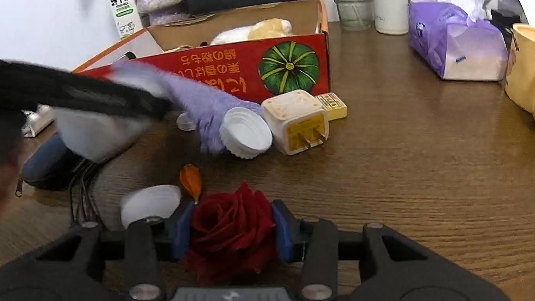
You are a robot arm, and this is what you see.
width of the white lid at (245, 134): 4.0 centimetres
distance the white lid at (245, 134) to the purple cloth at (206, 104): 4.3 centimetres
closer: the white lid at (245, 134) or the red box: The white lid
the purple cloth at (206, 104) camera range: 23.1 centimetres
